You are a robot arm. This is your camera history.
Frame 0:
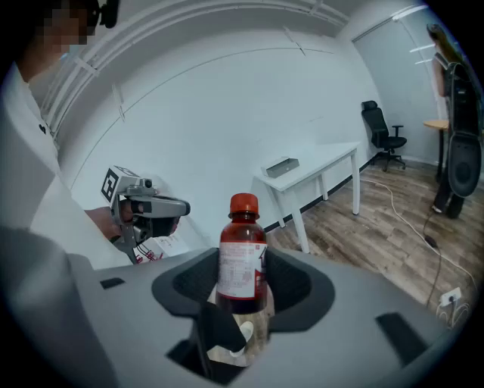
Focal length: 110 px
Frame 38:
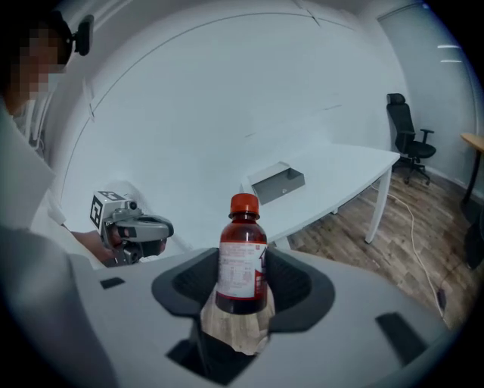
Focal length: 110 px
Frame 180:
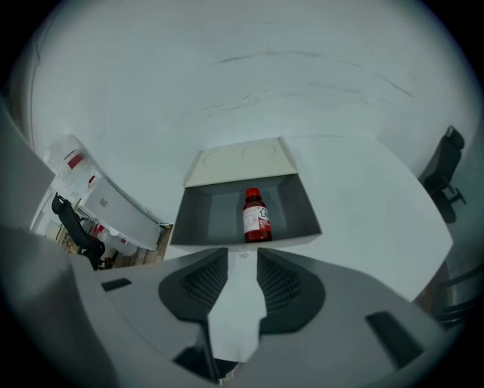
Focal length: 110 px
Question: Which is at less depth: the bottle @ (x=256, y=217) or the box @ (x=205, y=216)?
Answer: The bottle.

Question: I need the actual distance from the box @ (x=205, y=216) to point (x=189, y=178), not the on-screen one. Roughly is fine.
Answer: ~9 cm.

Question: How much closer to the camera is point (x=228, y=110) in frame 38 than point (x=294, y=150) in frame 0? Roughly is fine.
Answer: 47 cm.

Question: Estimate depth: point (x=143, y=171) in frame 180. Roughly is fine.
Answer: ~53 cm.

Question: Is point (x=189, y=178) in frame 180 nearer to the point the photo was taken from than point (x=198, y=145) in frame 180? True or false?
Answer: True.

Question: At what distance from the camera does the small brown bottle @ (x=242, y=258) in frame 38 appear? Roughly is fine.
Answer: ~8 cm.

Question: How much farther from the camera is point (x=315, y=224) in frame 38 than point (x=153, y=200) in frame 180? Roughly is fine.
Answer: 31 cm.

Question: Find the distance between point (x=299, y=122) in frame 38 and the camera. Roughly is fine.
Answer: ~72 cm.

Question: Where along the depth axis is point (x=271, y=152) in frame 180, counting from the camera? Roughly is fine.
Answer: ~22 cm.

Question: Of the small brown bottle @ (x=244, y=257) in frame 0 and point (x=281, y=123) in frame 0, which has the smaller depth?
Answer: The small brown bottle @ (x=244, y=257) in frame 0.

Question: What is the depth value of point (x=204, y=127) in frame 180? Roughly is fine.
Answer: ~38 cm.

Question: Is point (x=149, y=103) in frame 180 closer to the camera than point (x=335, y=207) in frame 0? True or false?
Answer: True.

